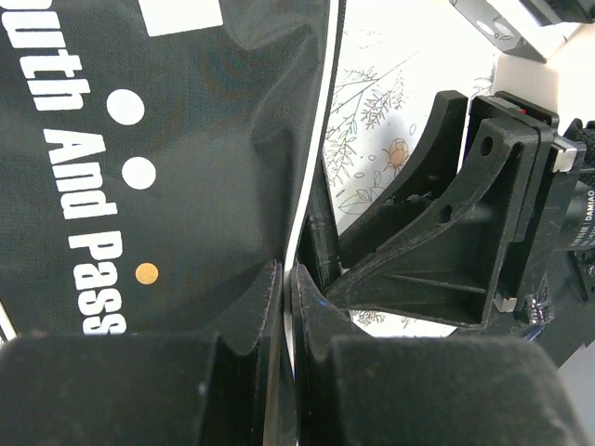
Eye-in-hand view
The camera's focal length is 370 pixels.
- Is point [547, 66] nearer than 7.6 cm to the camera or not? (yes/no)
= No
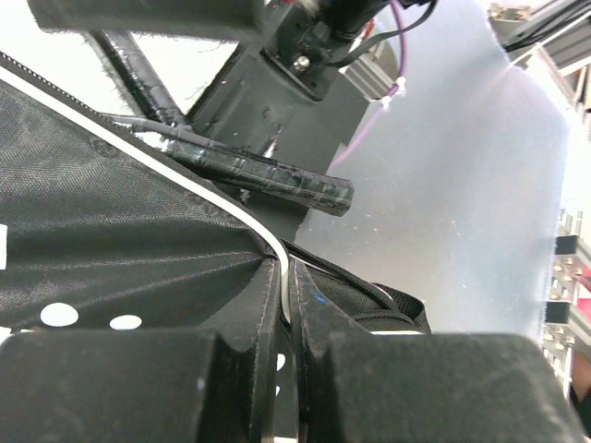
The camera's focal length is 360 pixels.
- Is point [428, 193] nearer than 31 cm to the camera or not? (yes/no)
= No
